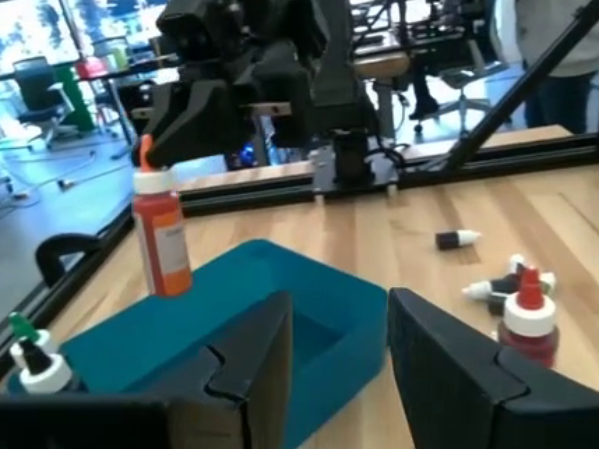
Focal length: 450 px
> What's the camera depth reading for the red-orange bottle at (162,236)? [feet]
~1.1 feet
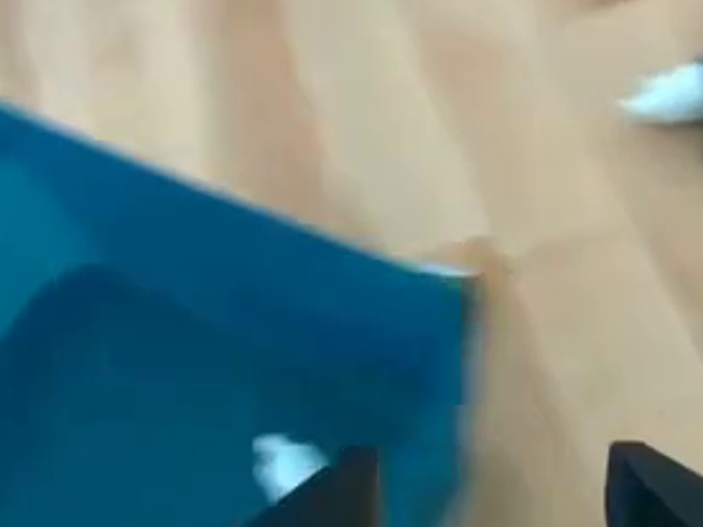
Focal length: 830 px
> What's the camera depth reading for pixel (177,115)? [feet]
~1.1 feet
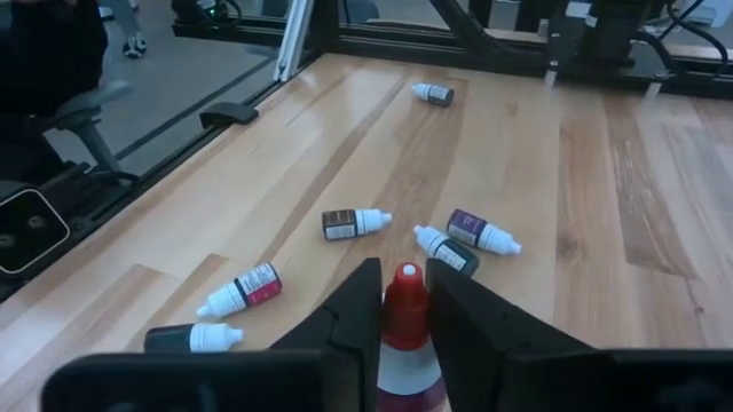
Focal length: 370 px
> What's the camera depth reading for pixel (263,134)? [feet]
~1.2 feet
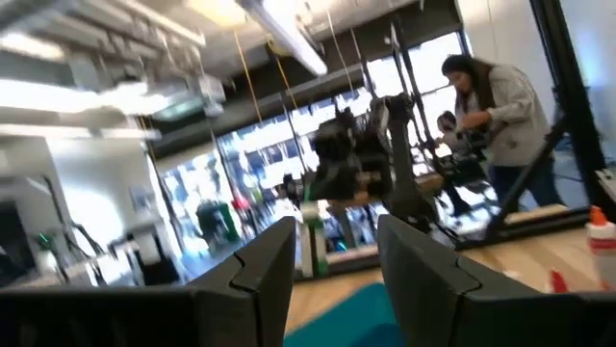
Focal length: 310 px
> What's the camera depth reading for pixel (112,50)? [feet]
~11.6 feet
